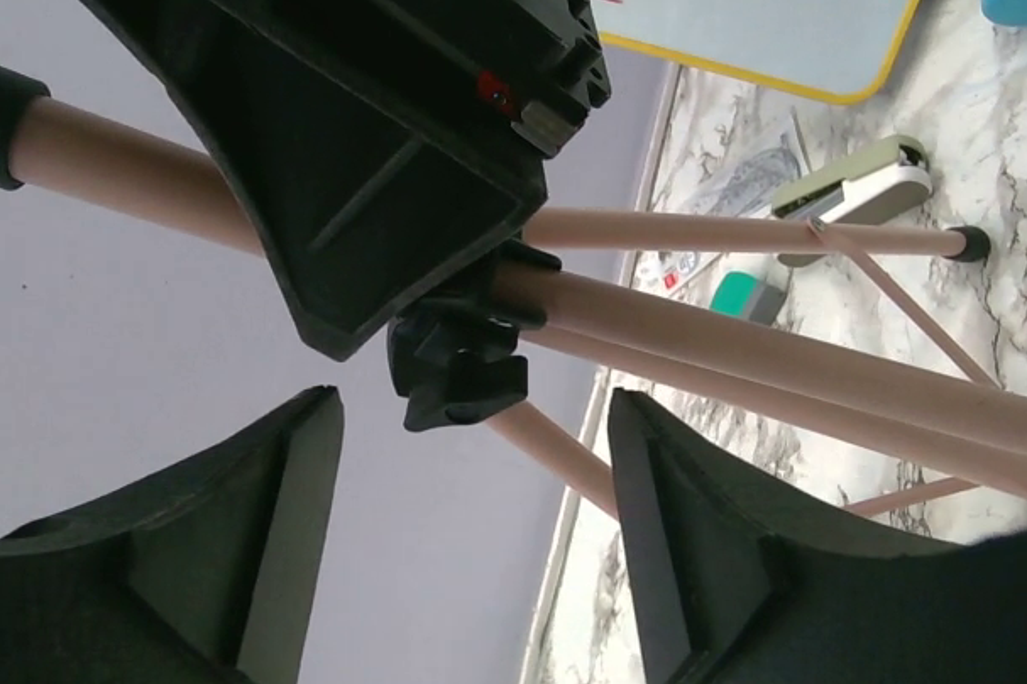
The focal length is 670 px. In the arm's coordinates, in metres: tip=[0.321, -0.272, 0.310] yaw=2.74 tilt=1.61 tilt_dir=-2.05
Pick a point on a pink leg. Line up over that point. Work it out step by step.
Pink leg: at (557, 229)
Where the gripper would land: (488, 411)
Offset right in the picture ≈ 0.013 m
Offset up in the picture ≈ 0.058 m
Picture right, in the arm's axes = (cos(yaw), sin(yaw)) = (cos(2.74), sin(2.74)) = (-0.920, 0.391)
Picture up, in the arm's axes = (-sin(yaw), cos(yaw)) = (-0.391, -0.920)
Move = offset right × picture right + offset up × picture up = 0.013 × (-0.920, 0.391) + 0.058 × (-0.391, -0.920) = (-0.035, -0.048) m
Target = tip + move = (0.321, -0.272) + (-0.035, -0.048) = (0.286, -0.320) m
Distance to move = √((-0.035)² + (-0.048)²) = 0.059 m
Already lined up (within 0.02 m)? 0.059 ≥ 0.02, so no
